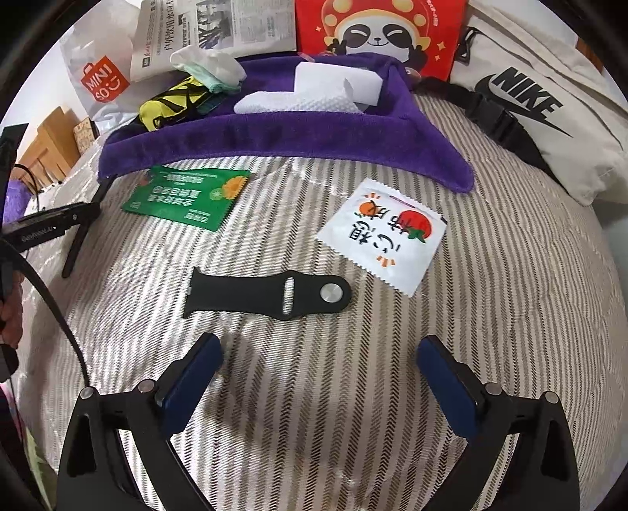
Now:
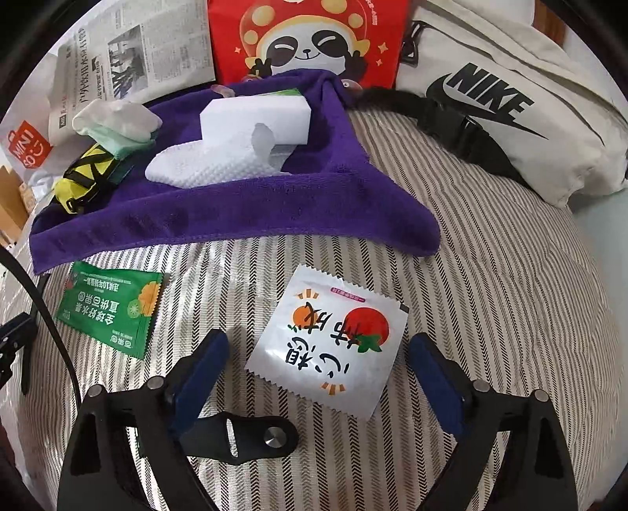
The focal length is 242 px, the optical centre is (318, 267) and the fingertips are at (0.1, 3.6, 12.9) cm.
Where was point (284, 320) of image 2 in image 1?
[352, 210]
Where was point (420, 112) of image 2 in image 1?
[468, 103]
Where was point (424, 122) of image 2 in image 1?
[470, 111]
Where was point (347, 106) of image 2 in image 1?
[408, 88]
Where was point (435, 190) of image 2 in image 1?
[474, 158]
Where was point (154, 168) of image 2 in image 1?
[246, 102]
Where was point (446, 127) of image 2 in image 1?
[488, 115]
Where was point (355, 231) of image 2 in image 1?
[410, 165]
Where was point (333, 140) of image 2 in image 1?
[396, 106]
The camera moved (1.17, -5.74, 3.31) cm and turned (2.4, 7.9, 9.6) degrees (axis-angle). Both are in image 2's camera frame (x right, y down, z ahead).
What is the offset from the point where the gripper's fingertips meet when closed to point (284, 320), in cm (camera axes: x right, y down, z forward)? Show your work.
Match in image 1: (352, 210)
Lens distortion: small
Corrected for the turn = (352, 210) rotated by (-2.4, -7.9, -9.6) degrees = (309, 219)
Disparity in y = 219 - 320 = -101 px
Pixels from centre = 219 - 267 = -48 px
Depth = (focal length * move down - pixels from centre * move ahead) / disparity = (242 * (-5.74) - (-48) * 3.31) / (-101) = (-1389.08 - (-158.88)) / (-101) = -1230.2 / (-101) = 12.2 cm
Right of the camera ≈ -1.8 cm
Down from the camera ≈ 2.8 cm
Offset = (right, down, depth) - fingertips = (-1.8, 2.8, 12.2) - (0.1, 3.6, 12.9) = (-1.9, -0.8, -0.7) cm
Is that point where the fingertips would close? maybe
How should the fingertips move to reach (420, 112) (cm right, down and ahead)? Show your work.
Match in image 1: (468, 103)
Lens distortion: too large to triangulate
Depth ≈ 22.3 cm
Right of the camera ≈ 11.9 cm
Down from the camera ≈ -18.2 cm
Offset = (right, down, depth) - fingertips = (11.9, -18.2, 22.3) - (0.1, 3.6, 12.9) = (11.8, -21.8, 9.4) cm
Is that point where the fingertips would close? no
